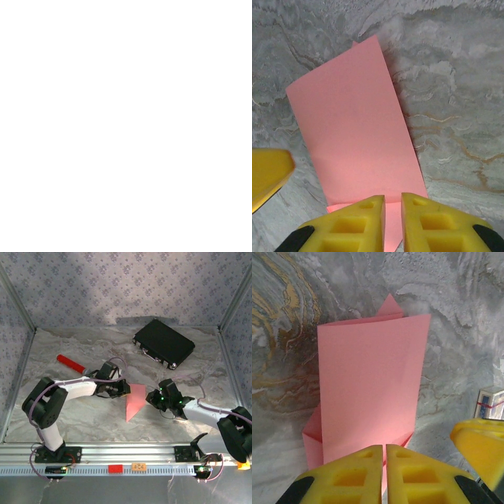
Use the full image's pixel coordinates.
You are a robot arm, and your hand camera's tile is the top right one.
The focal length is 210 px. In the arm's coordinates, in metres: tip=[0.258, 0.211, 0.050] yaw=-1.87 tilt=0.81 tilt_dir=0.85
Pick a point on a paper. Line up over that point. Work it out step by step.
Paper: at (353, 137)
Spot straight below the gripper: (434, 180)
Gap right in the image ≈ -0.065 m
Gap up in the image ≈ 0.020 m
Image right, in the arm's axes = (cos(yaw), sin(yaw)) = (cos(-1.87), sin(-1.87)) = (-0.295, -0.956)
Image up, in the arm's axes = (-sin(yaw), cos(yaw)) = (0.956, -0.295)
Move = gap right × image right + gap up × image up = -0.065 × (-0.295, -0.956) + 0.020 × (0.956, -0.295) = (0.038, 0.056) m
New position = tip + move = (0.258, 0.211) + (0.038, 0.056) = (0.296, 0.267) m
Length of the move = √(0.038² + 0.056²) = 0.068 m
Lined up already (within 0.02 m)? 0.068 ≥ 0.02, so no
